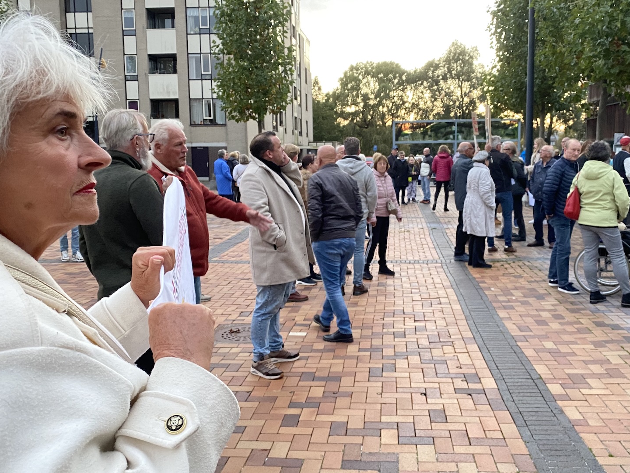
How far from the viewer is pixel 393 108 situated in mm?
65209

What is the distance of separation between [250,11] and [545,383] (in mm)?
19544

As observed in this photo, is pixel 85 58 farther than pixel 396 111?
No

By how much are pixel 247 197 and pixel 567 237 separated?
491cm

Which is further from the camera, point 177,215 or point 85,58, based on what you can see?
point 177,215

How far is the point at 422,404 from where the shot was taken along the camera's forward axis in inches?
172

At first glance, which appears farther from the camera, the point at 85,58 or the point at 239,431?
the point at 239,431

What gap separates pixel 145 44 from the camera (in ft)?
137

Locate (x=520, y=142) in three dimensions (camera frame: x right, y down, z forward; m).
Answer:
(10.64, -4.88, 30.78)

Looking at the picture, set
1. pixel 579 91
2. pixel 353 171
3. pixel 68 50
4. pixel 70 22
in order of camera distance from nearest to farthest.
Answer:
pixel 68 50 < pixel 353 171 < pixel 579 91 < pixel 70 22

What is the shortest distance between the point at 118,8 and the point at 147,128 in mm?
42060

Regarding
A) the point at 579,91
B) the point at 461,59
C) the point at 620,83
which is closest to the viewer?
the point at 620,83

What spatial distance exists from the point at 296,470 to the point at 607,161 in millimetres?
5597

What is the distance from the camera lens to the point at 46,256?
11827 mm

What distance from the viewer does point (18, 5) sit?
2087 mm

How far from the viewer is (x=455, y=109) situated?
61.0 meters

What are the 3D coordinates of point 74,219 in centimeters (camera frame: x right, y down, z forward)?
(-49, -4, 127)

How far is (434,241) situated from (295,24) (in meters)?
45.1

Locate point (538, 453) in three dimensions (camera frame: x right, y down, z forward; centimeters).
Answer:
(134, 130, 356)

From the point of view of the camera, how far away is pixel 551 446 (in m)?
3.65

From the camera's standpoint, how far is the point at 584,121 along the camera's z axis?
5433 centimetres

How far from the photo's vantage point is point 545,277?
28.6 ft

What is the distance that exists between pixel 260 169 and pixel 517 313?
3.60m
